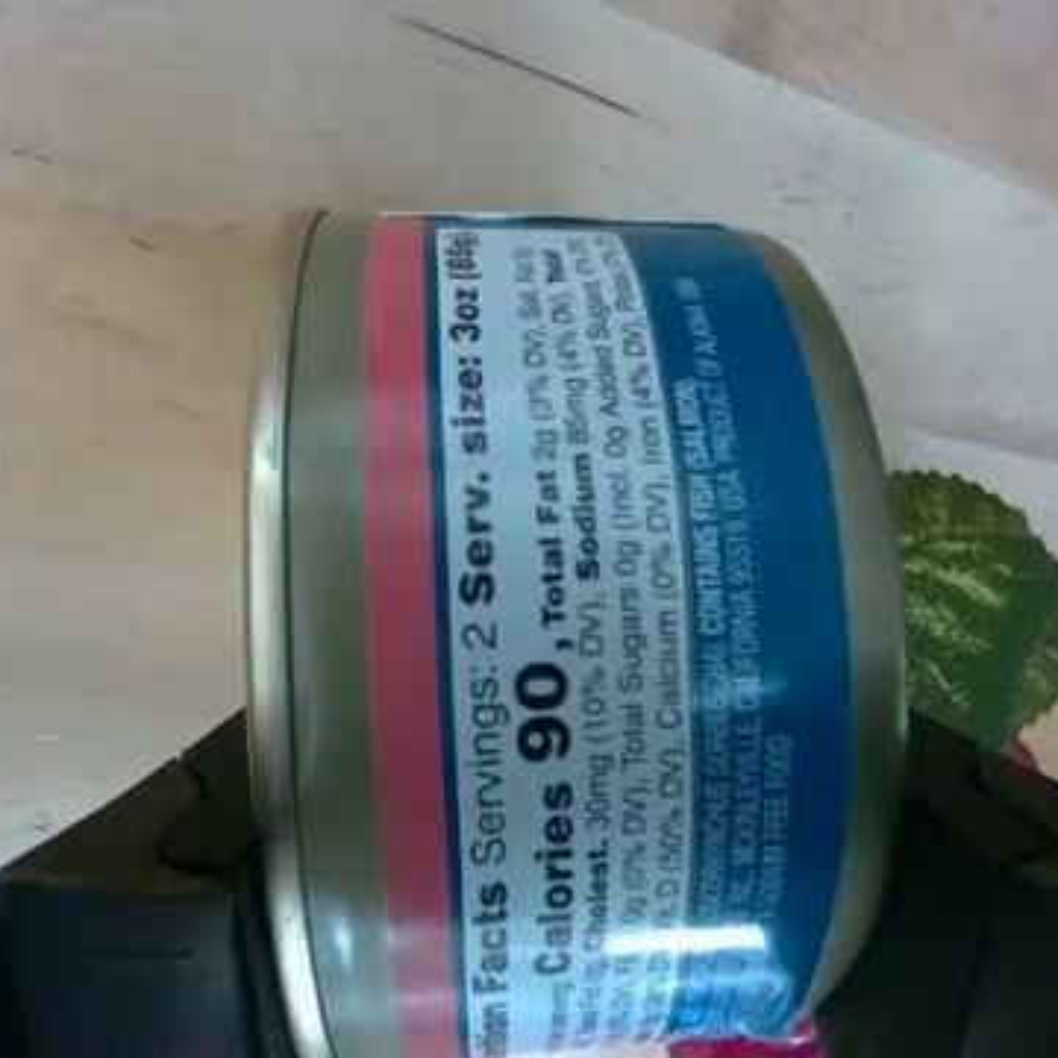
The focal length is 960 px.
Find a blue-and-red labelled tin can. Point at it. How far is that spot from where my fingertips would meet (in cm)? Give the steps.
Where the fingertips would meet: pixel (570, 684), depth ≈ 10.9 cm
Blue-and-red labelled tin can: pixel (577, 568), depth ≈ 6.2 cm
Forward = object depth − fingertip depth = 6.2 − 10.9 = -4.7 cm
Right of the fingertips ≈ -0.4 cm
Down from the fingertips ≈ -1.5 cm
Straight-line distance = √(forward² + right² + down²) = √((-4.7)² + (-0.4)² + (-1.5)²) = 4.9 cm
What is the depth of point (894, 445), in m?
0.180
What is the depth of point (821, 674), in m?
0.065
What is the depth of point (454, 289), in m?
0.071
